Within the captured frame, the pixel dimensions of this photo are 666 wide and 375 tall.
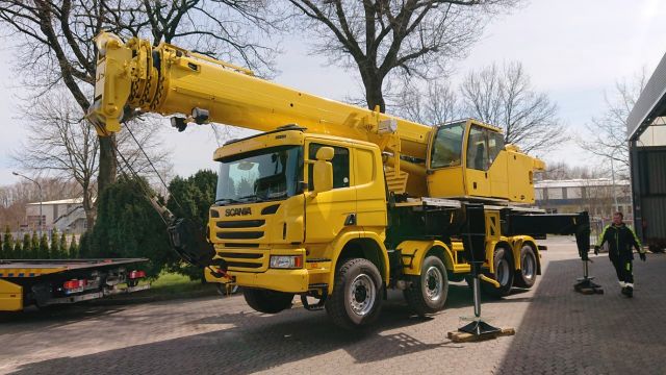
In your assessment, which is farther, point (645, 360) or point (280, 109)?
point (280, 109)

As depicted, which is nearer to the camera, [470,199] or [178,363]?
[178,363]

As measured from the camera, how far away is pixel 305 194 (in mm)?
6750

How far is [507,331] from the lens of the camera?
7.37m

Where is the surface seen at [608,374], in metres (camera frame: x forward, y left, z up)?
(5.48, -3.01, -2.05)

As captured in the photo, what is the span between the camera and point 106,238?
13.3 meters

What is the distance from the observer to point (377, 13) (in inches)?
681

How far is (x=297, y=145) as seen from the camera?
22.8ft

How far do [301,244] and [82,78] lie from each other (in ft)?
40.9

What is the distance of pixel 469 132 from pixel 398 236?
109 inches

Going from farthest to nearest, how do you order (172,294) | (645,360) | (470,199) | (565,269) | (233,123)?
(565,269)
(172,294)
(470,199)
(233,123)
(645,360)

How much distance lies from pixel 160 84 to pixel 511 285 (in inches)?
342

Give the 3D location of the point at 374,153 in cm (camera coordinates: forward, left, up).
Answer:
(802, -66, 54)

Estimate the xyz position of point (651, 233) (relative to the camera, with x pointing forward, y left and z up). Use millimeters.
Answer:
(22281, -14187, -2060)

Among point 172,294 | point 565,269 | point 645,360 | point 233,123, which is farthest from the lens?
point 565,269

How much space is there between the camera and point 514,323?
8250 millimetres

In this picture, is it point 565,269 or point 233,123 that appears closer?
point 233,123

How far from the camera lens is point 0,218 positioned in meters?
78.4

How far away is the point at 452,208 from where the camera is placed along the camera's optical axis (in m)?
8.93

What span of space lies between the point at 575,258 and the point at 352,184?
16495mm

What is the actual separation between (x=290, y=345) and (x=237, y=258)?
146cm

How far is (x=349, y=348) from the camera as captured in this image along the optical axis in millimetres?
6910

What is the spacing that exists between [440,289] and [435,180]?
7.57 ft
